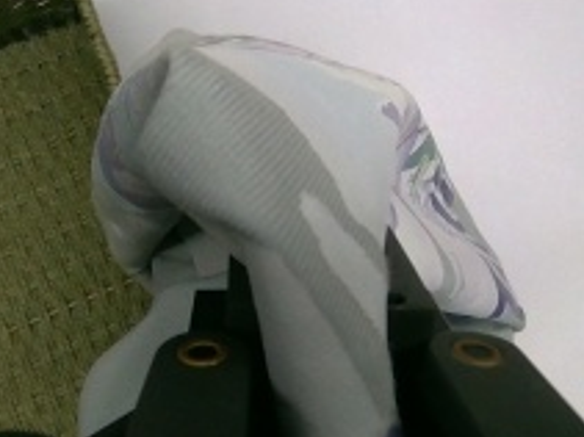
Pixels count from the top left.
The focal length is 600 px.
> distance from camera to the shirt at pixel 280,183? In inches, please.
2.9
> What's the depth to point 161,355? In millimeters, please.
75
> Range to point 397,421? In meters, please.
0.077
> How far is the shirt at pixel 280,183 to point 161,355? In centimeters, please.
2.6
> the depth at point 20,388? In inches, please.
14.0
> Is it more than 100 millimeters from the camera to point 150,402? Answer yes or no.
no
